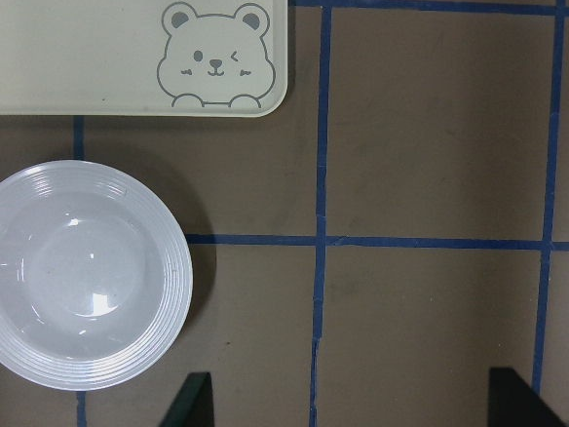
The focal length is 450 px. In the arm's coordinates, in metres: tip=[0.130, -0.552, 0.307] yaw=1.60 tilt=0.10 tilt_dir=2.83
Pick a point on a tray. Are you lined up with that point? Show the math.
Tray: pixel (111, 48)
Where the gripper would land: (316, 266)
Gap right in the image ≈ -0.196 m
Gap up in the image ≈ 0.223 m
Image right, in the arm's axes = (cos(yaw), sin(yaw)) = (cos(1.60), sin(1.60)) = (-0.029, 1.000)
Image up, in the arm's axes = (-sin(yaw), cos(yaw)) = (-1.000, -0.029)
Move = gap right × image right + gap up × image up = -0.196 × (-0.029, 1.000) + 0.223 × (-1.000, -0.029) = (-0.217, -0.202) m
Goal = tip + move = (0.130, -0.552) + (-0.217, -0.202) = (-0.087, -0.754) m
Length of the move = √((-0.217)² + (-0.202)²) = 0.296 m
Lined up (within 0.02 m)? 0.296 ≥ 0.02, so no
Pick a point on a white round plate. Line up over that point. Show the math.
White round plate: pixel (95, 269)
Where the gripper would land: (316, 266)
Gap right in the image ≈ -0.225 m
Gap up in the image ≈ 0.005 m
Image right, in the arm's axes = (cos(yaw), sin(yaw)) = (cos(1.60), sin(1.60)) = (-0.029, 1.000)
Image up, in the arm's axes = (-sin(yaw), cos(yaw)) = (-1.000, -0.029)
Move = gap right × image right + gap up × image up = -0.225 × (-0.029, 1.000) + 0.005 × (-1.000, -0.029) = (0.002, -0.225) m
Goal = tip + move = (0.130, -0.552) + (0.002, -0.225) = (0.132, -0.777) m
Length of the move = √(0.002² + (-0.225)²) = 0.225 m
Already lined up (within 0.02 m)? 0.225 ≥ 0.02, so no
